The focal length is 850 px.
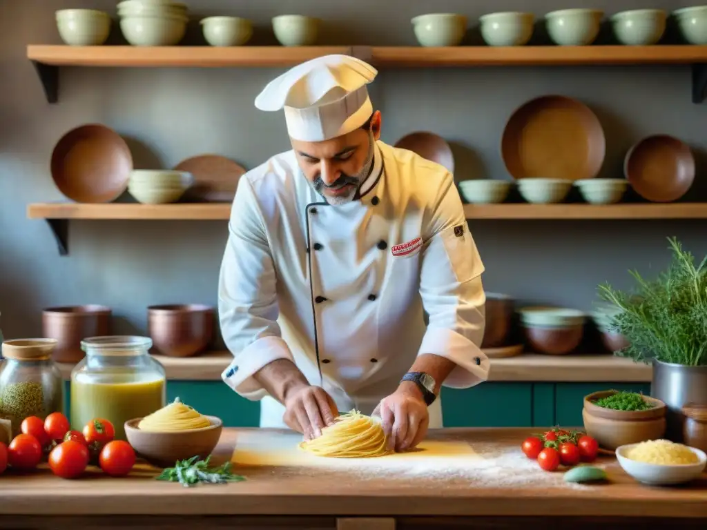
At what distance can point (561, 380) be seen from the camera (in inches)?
134

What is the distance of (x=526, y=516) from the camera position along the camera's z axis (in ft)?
5.26

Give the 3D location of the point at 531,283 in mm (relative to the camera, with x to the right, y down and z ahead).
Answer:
(808, 86, 3852)

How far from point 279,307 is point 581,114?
1963 millimetres

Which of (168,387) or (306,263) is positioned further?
(168,387)

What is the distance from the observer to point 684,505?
1585 mm

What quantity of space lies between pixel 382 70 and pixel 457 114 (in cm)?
39

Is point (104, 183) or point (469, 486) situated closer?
point (469, 486)

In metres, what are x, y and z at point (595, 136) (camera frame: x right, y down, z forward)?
(1.07, -0.57, 3.76)

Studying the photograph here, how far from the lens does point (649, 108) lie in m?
3.80

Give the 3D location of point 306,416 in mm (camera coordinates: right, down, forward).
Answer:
(-109, 349, 1960)

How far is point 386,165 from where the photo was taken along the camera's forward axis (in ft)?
7.80

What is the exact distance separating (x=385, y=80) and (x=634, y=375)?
64.4 inches

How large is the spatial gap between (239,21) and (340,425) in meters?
2.15

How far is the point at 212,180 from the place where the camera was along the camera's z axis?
376cm

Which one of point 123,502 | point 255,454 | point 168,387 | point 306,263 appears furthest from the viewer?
point 168,387

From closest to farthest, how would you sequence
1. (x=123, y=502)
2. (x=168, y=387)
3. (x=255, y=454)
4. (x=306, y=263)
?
1. (x=123, y=502)
2. (x=255, y=454)
3. (x=306, y=263)
4. (x=168, y=387)

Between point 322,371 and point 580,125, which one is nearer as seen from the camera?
point 322,371

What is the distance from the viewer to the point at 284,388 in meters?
2.05

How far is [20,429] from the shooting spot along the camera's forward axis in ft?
6.11

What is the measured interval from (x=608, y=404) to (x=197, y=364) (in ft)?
6.38

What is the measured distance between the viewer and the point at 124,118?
3801 mm

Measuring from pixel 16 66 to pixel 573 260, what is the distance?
2.65 meters
